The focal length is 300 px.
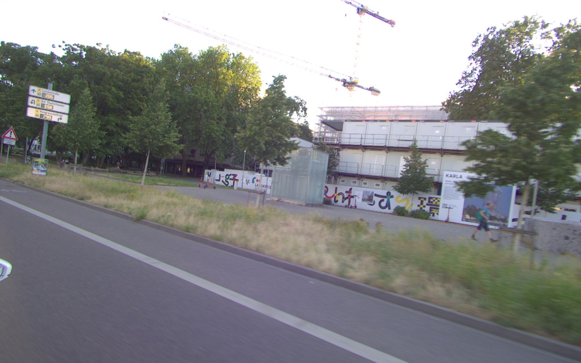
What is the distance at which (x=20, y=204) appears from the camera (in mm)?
9450

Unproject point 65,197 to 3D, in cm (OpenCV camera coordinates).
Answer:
(-873, 29, 1153)

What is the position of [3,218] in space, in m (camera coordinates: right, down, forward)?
(-6.79, 0.66, 7.04)

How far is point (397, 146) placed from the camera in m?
29.0

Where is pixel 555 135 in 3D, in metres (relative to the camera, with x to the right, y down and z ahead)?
(6.71, -1.33, 7.62)

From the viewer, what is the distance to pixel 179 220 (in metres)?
8.38

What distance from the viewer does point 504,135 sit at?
27.3 feet

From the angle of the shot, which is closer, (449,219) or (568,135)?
(568,135)

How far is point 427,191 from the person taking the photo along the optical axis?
80.4 ft

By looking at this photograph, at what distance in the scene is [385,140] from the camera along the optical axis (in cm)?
2951

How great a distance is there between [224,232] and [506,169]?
22.2ft

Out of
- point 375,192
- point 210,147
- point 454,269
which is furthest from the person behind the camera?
point 210,147

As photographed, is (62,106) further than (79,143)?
No

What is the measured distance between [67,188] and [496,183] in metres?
15.9

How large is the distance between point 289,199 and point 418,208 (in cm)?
1186

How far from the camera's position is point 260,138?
1214cm

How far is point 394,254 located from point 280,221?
4.21 metres

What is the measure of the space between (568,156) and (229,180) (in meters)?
37.3

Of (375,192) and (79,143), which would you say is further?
(375,192)

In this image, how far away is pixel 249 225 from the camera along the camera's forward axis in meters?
8.44

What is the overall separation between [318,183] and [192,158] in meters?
60.1

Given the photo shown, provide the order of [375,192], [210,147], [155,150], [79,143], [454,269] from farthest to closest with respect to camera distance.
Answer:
[210,147] → [375,192] → [79,143] → [155,150] → [454,269]

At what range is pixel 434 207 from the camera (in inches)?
1005
